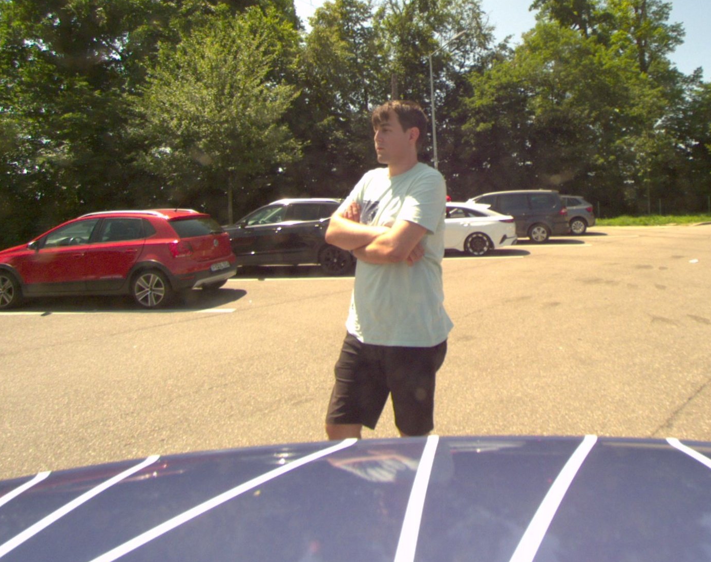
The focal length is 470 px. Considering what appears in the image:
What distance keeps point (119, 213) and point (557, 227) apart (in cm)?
1821

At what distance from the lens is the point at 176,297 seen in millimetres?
7530

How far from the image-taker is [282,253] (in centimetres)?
999

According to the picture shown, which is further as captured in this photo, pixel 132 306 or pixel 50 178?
pixel 50 178

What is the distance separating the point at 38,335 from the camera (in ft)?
23.7

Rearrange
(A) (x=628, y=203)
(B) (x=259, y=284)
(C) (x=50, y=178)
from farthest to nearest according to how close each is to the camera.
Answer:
(A) (x=628, y=203)
(C) (x=50, y=178)
(B) (x=259, y=284)

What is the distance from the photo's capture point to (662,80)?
2861cm

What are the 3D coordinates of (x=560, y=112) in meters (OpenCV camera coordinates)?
(12.17, -9.76, 24.71)

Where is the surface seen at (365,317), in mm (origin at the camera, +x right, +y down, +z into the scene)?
(59, 132, 1851)

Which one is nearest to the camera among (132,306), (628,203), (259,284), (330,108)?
(132,306)

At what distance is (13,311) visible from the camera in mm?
8238

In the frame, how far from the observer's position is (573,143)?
27.1 meters

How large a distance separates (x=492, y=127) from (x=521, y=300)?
18902 mm

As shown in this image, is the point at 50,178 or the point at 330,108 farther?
the point at 330,108

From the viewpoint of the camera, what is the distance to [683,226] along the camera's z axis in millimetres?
18645

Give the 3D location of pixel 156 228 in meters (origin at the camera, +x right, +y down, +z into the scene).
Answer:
(-2.89, -0.85, 7.62)

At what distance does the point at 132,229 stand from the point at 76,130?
53.4 ft

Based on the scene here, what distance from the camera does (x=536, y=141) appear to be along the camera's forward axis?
26.8 meters

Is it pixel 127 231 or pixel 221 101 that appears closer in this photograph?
pixel 127 231

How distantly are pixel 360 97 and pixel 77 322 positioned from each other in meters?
25.2

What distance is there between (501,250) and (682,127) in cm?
2885

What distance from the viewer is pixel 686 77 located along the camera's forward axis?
32643 millimetres

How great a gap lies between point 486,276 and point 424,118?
21.3 meters
